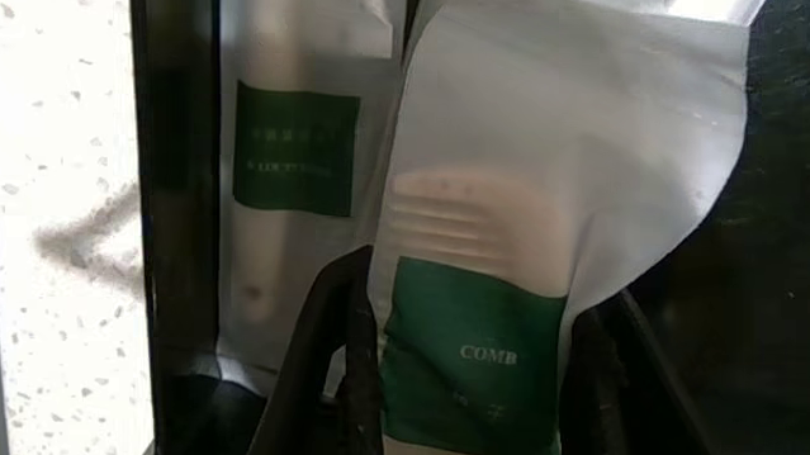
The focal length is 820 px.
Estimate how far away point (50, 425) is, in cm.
25.3
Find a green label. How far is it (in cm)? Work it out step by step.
Pixel: (292, 124)
Endpoints: (289, 210), (298, 91)
Apparent size = √((298 − 289)² + (210 − 91)²) = 119 px
Real size ≈ 2.7 cm
Depth = focal length × real size / apparent size = 820 × 2.7 / 119 = 18.6 cm
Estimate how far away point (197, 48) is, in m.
0.173
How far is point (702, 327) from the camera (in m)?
0.196
